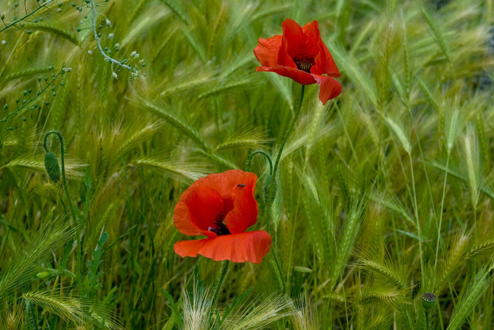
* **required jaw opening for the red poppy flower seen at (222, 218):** 7 cm.
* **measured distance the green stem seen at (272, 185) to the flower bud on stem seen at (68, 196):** 15 cm.
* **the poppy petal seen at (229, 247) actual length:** 7 cm.
